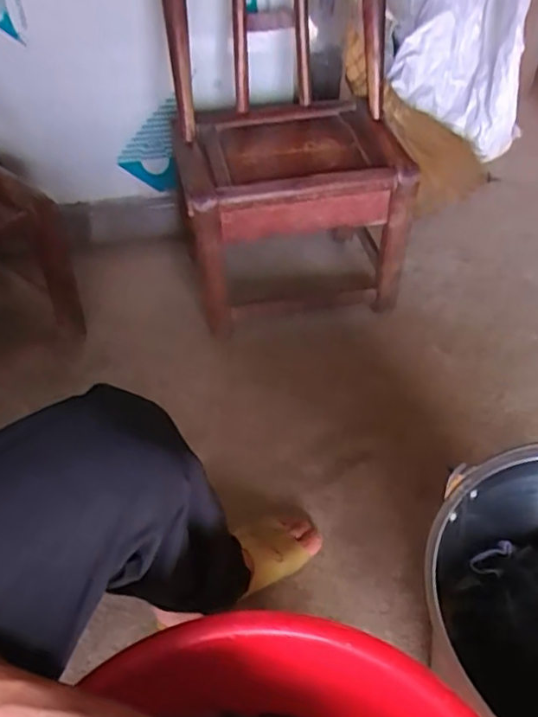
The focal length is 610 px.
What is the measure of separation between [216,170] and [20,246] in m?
0.409

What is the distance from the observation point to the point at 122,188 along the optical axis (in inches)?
47.88

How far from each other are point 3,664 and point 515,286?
1174 mm

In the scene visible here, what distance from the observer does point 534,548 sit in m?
0.672

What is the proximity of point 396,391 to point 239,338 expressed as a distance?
0.974ft

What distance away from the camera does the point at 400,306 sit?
1.218 m

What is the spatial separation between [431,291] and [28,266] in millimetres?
777

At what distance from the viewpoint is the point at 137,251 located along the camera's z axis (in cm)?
128.8

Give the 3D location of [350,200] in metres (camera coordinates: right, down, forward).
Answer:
(0.128, -0.239, 0.959)

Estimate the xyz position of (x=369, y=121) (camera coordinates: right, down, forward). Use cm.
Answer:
(16.9, -38.6, 104.2)

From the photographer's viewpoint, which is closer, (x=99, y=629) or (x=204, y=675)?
(x=204, y=675)

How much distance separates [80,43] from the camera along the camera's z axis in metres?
0.995

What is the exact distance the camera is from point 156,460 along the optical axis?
393 millimetres

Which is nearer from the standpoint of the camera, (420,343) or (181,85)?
(181,85)

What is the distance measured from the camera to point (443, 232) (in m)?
1.319

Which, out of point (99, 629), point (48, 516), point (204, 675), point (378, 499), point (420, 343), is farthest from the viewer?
point (420, 343)

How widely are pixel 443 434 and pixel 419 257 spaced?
45.6 cm

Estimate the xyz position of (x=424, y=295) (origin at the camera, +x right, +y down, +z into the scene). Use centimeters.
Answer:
(32.0, -12.4, 124.7)

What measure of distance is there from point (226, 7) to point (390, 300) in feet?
1.783

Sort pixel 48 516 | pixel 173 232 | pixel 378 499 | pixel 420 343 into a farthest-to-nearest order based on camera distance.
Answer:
1. pixel 173 232
2. pixel 420 343
3. pixel 378 499
4. pixel 48 516

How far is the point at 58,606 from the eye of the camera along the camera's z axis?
1.215 feet

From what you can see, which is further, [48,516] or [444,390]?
[444,390]

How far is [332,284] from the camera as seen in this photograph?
46.97 inches
